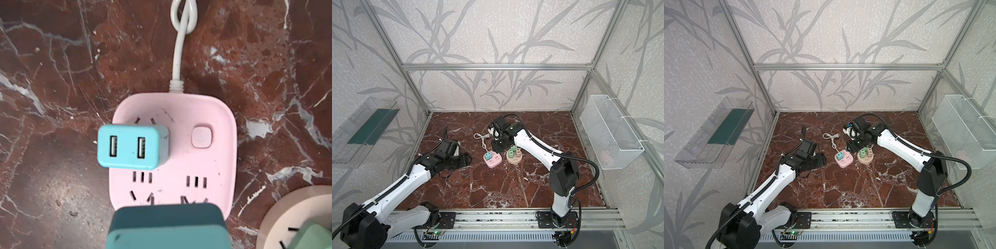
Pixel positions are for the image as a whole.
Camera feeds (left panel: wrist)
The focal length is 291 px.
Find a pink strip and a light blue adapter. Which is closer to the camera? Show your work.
Pink strip: pixel (209, 161), depth ≈ 21.8 cm
Light blue adapter: pixel (132, 145), depth ≈ 18.2 cm
Comparison: 18.2 < 21.8
Answer: light blue adapter
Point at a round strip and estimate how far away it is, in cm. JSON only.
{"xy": [277, 232], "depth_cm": 21.2}
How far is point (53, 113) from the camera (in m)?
0.271
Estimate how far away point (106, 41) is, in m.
0.260
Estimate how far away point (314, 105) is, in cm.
23.2
